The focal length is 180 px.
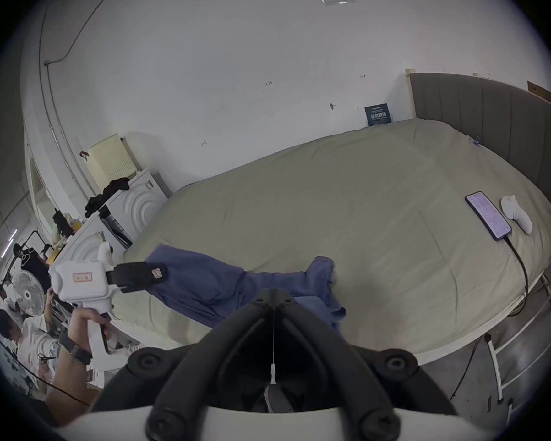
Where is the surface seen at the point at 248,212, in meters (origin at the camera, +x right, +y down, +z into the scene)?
(-0.100, -0.028, 0.648)

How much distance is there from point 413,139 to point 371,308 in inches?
30.46

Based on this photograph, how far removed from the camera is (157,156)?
52.82 inches

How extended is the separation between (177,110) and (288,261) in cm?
138.6

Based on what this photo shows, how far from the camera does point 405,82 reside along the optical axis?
740mm

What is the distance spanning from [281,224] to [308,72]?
1005mm

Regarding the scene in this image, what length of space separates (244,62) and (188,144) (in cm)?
76.6

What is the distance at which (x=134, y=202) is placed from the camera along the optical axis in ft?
3.665

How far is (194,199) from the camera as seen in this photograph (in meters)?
1.038

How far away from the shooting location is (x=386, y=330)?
0.726 feet

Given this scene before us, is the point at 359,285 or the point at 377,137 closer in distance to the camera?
the point at 359,285

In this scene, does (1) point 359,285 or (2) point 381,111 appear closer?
(1) point 359,285

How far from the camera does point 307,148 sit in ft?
3.254

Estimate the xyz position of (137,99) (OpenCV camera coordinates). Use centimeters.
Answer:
(-120.3, -102.4, 98.7)

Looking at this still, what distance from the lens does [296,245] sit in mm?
443

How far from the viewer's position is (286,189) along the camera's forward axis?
0.683 m

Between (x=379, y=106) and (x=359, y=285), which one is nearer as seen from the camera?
(x=359, y=285)
